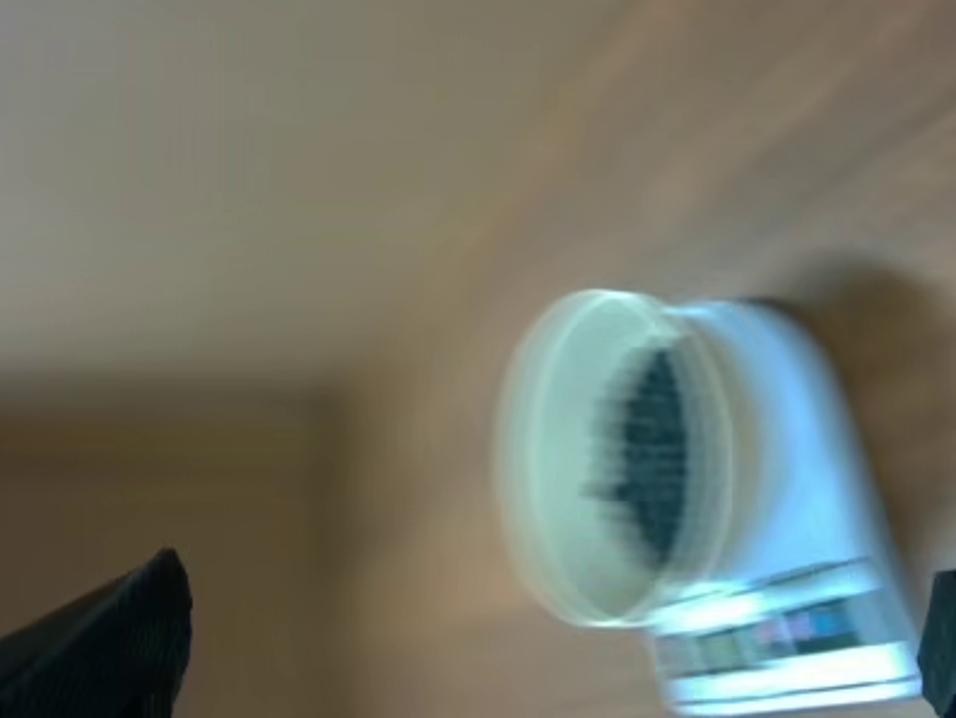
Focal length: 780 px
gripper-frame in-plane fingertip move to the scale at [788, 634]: Right by 10.9 centimetres, down by 23.9 centimetres.
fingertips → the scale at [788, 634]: 34.2 centimetres.
